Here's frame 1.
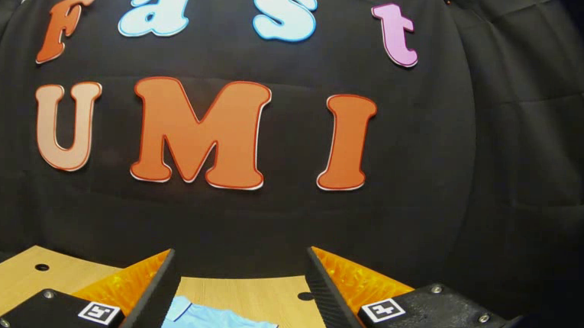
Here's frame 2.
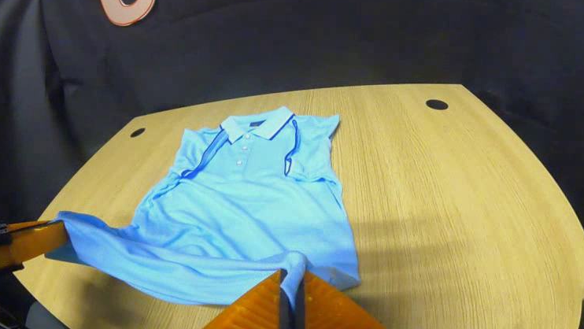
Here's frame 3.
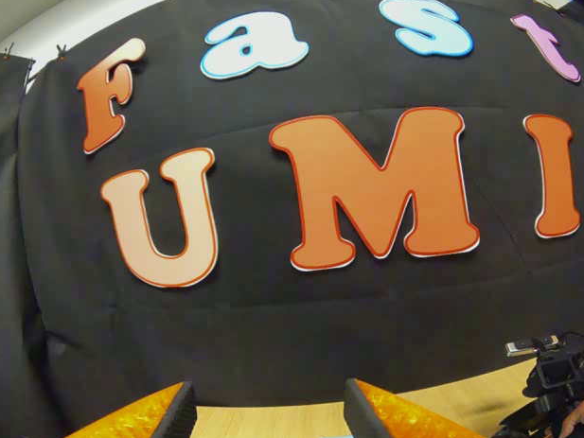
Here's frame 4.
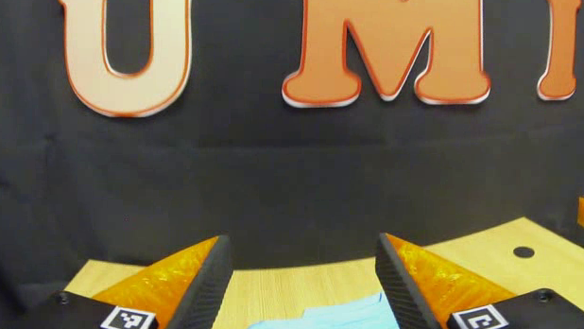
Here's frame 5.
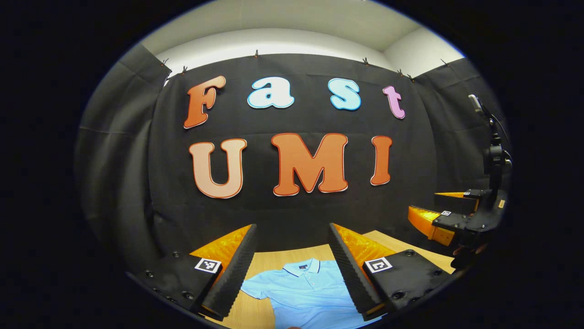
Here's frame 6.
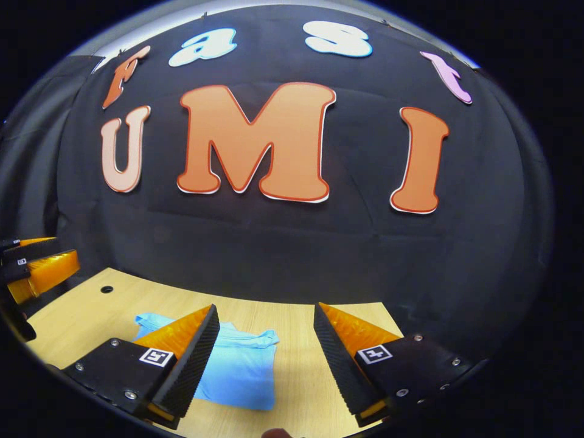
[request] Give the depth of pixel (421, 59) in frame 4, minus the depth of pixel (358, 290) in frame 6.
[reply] -2.9 inches.
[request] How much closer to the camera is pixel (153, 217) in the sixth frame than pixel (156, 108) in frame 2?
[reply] 13.5 inches.
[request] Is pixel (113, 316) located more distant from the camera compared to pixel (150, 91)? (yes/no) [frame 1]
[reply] No.
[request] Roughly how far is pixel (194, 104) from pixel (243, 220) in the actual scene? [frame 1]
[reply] 14.2 inches.
